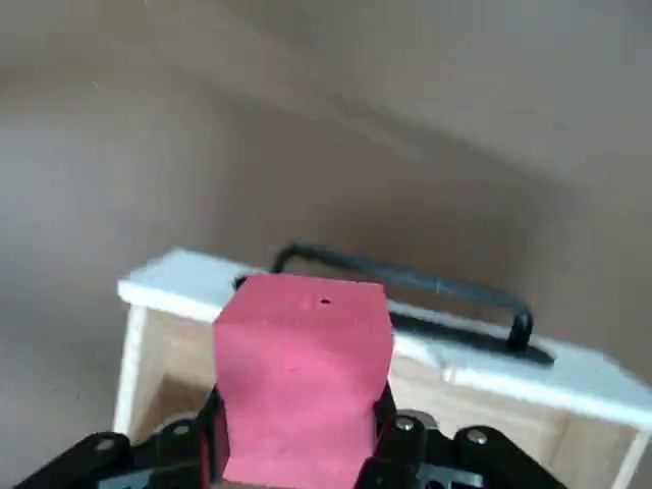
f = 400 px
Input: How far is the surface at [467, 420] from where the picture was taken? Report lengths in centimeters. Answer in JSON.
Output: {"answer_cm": 32.9}
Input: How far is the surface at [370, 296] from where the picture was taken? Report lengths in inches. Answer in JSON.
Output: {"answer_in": 5.8}
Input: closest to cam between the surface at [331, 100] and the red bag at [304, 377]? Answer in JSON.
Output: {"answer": "red bag at [304, 377]"}
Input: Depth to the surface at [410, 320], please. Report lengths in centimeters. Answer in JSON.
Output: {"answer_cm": 25.6}
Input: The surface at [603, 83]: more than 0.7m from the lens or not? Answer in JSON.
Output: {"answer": false}
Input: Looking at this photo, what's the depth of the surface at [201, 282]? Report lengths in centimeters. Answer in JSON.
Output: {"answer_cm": 26.4}
